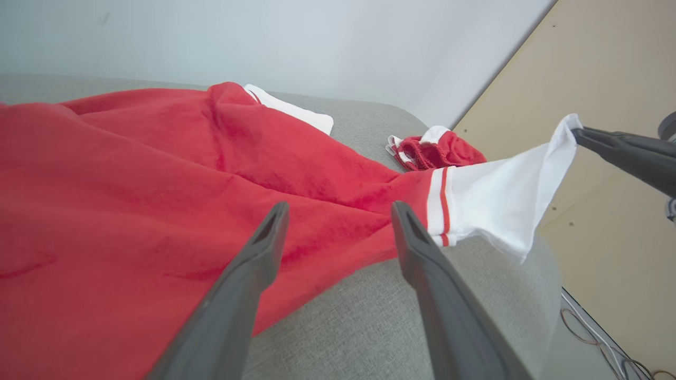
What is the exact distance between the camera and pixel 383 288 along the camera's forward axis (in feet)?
0.678

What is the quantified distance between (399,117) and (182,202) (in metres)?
0.486

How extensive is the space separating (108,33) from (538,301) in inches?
26.58

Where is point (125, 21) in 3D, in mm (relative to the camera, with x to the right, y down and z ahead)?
(-289, -224, 342)

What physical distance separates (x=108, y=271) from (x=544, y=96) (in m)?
1.331

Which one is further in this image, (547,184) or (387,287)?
(387,287)

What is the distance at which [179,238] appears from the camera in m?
0.143

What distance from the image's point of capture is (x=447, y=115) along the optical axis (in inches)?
44.60

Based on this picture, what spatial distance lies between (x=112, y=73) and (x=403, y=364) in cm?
52.0

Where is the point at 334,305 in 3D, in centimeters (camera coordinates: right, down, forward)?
(0.0, 8.6, 17.9)

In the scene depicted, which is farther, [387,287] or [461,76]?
[461,76]

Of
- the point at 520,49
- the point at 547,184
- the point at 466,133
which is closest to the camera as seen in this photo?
the point at 547,184

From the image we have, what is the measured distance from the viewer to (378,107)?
55.6cm

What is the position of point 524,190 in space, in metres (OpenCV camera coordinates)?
(0.119, 0.005, 0.158)

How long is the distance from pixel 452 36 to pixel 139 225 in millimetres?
924

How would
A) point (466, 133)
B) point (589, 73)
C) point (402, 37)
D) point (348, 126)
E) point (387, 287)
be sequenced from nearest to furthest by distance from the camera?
1. point (387, 287)
2. point (348, 126)
3. point (402, 37)
4. point (589, 73)
5. point (466, 133)

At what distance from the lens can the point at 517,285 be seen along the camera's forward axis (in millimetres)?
315

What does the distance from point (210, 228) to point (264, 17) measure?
429mm

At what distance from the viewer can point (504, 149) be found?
1112mm

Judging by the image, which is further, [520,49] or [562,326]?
[520,49]

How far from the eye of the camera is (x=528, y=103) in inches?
40.28

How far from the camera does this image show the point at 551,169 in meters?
0.162

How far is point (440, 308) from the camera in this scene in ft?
0.209
